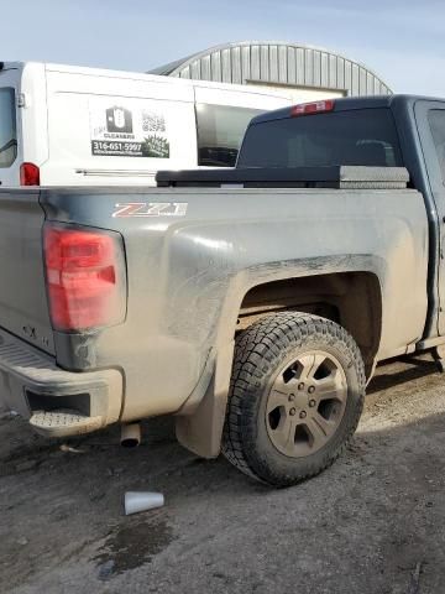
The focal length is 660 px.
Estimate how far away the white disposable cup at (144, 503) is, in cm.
294.1
